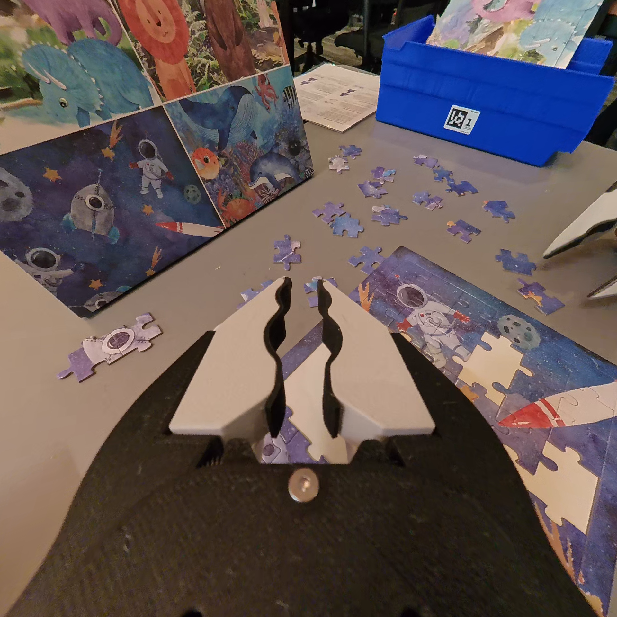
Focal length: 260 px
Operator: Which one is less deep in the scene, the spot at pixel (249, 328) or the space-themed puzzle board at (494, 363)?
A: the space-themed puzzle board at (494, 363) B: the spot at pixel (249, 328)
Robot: B
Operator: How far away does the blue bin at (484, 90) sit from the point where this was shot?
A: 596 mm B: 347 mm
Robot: B
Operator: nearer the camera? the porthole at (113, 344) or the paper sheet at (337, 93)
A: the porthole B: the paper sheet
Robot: A
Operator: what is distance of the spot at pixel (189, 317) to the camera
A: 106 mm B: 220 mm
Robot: B
